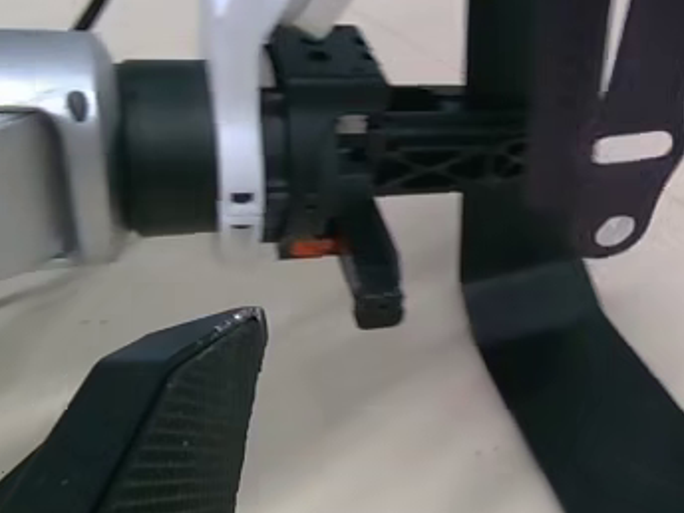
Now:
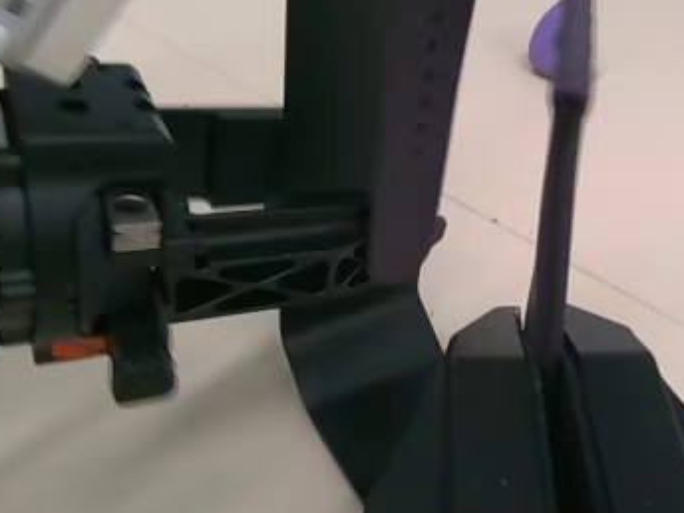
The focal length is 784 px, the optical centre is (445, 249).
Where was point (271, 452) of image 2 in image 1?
[433, 362]
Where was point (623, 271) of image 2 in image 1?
out of view
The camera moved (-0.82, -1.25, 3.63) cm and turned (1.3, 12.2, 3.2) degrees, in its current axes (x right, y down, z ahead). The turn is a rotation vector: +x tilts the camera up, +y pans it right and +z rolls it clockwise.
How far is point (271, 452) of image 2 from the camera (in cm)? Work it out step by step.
Same point in image 1: (433, 362)
Lens distortion: small
Without the rotation = (433, 362) rotated by (-1.3, -12.2, -3.2) degrees = (270, 389)
Shift in y = 389 − 452 = -63 px
Pixels from centre = 389 − 249 = 140 px
Depth = (focal length × move down − pixels from centre × move ahead) ÷ shift = (784 × (-1.25) − 140 × 3.63) ÷ (-63) = (-980 − 508.2) ÷ (-63) = -1488.2 ÷ (-63) = 23.6 cm
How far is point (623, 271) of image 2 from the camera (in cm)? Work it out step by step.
Same point in image 1: out of view, so can't triangulate
Depth by eye ≈ 31.9 cm
